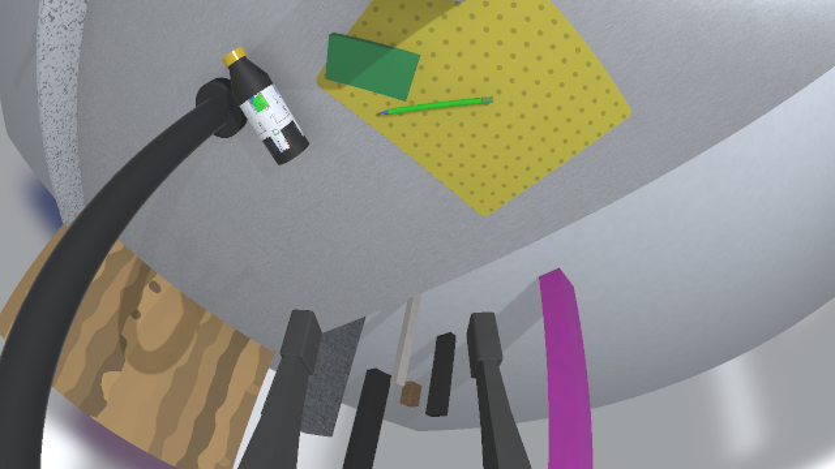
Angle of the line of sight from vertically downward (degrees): 45
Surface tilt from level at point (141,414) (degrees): 90
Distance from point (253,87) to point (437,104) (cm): 21.7
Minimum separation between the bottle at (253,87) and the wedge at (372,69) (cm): 6.2
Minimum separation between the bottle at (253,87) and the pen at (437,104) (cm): 10.2
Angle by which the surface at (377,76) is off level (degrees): 13
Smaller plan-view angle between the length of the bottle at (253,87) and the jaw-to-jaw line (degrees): 67
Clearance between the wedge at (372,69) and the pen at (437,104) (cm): 0.5
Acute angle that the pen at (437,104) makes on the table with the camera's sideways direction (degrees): 12
